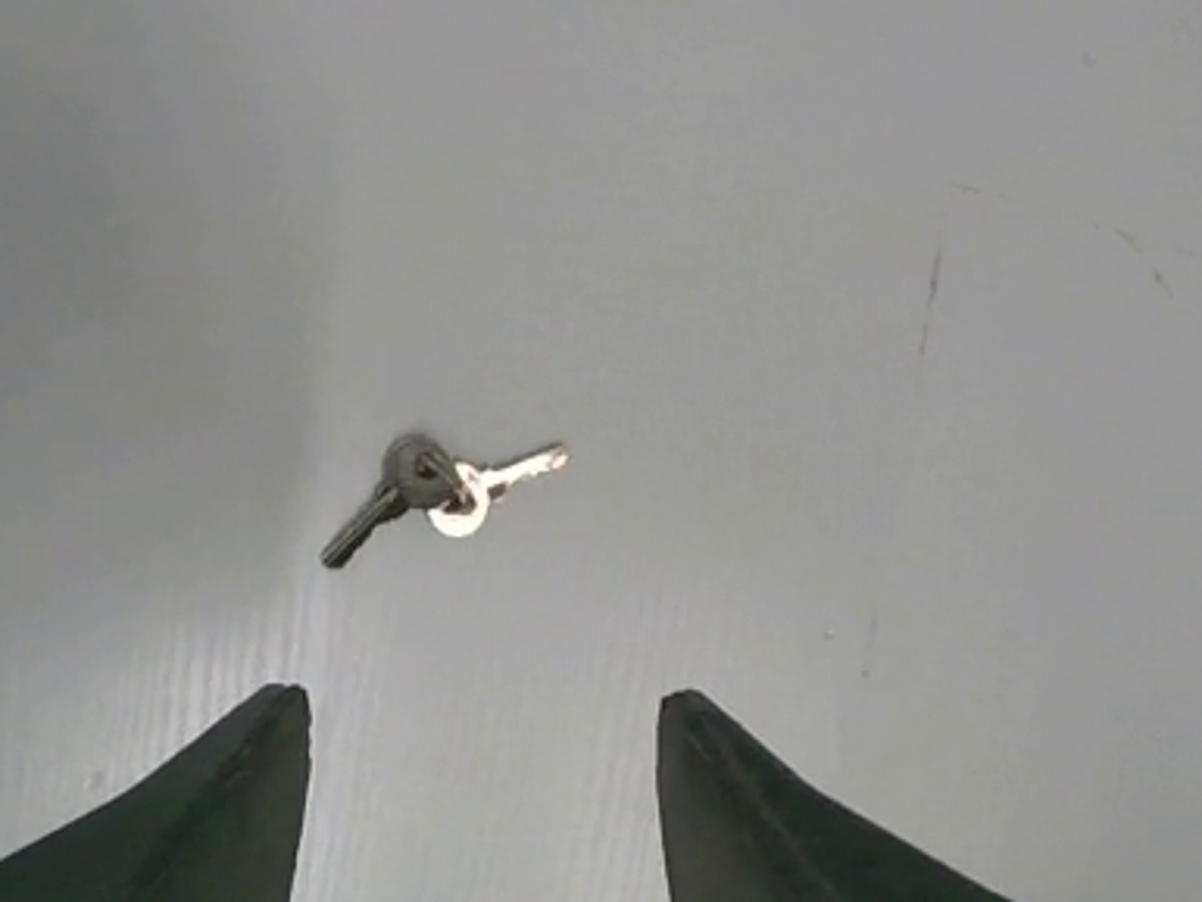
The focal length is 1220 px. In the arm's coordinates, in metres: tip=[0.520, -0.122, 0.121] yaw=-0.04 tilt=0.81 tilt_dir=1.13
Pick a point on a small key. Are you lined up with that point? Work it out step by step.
Small key: pixel (419, 472)
Where the gripper would land if lowered straight down: (283, 576)
Offset right in the image ≈ 0.029 m
Offset up in the image ≈ 0.021 m
Image right, in the arm's axes = (cos(yaw), sin(yaw)) = (cos(-0.04), sin(-0.04)) = (0.999, -0.040)
Image up, in the arm's axes = (-sin(yaw), cos(yaw)) = (0.040, 0.999)
Move = offset right × image right + offset up × image up = 0.029 × (0.999, -0.040) + 0.021 × (0.040, 0.999) = (0.030, 0.020) m
Goal = tip + move = (0.520, -0.122) + (0.030, 0.020) = (0.550, -0.102) m
Length of the move = √(0.030² + 0.020²) = 0.036 m
Lined up (within 0.02 m)? 0.036 ≥ 0.02, so no
